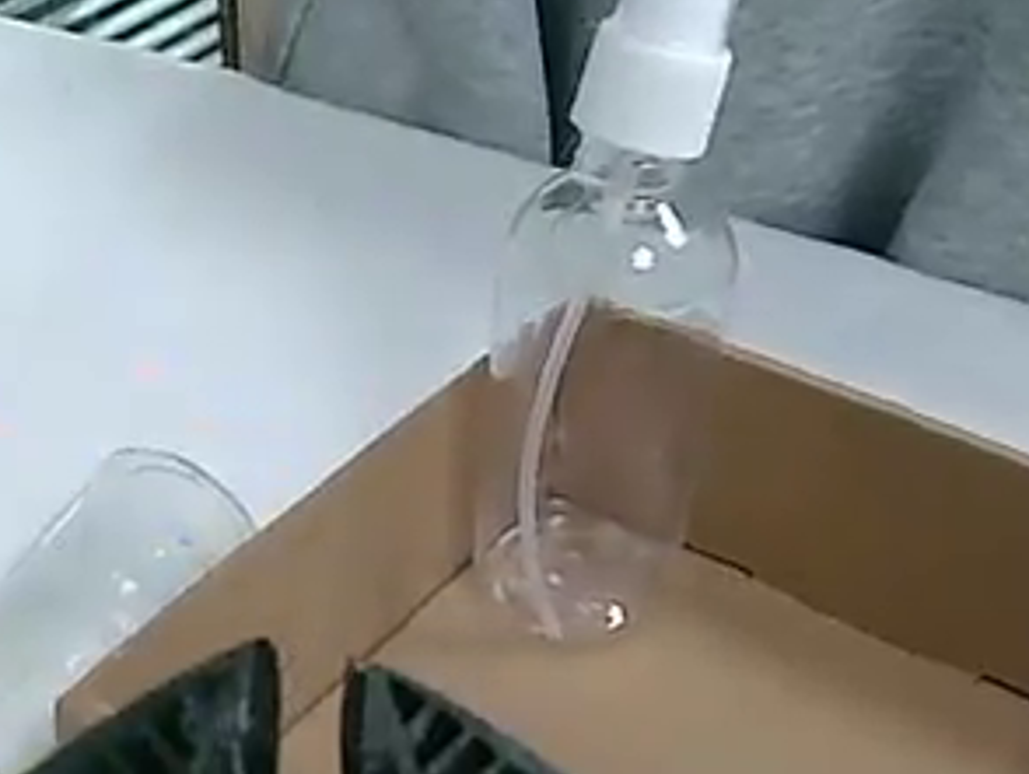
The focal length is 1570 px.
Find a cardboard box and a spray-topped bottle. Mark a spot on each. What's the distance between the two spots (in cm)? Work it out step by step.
Cardboard box: at (971, 719), depth ~ 33.2 cm
Spray-topped bottle: at (589, 443), depth ~ 31.3 cm
Gap across the image ~ 10.0 cm
Depth gap = 33.2 - 31.3 = 1.9 cm
Straight-line distance = sqrt(gap across the image**2 + depth gap**2) = sqrt(10.0**2 + 1.9**2) = 10.2 cm
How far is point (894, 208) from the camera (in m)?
0.509
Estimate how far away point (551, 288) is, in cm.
29.4
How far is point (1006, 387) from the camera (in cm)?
45.3
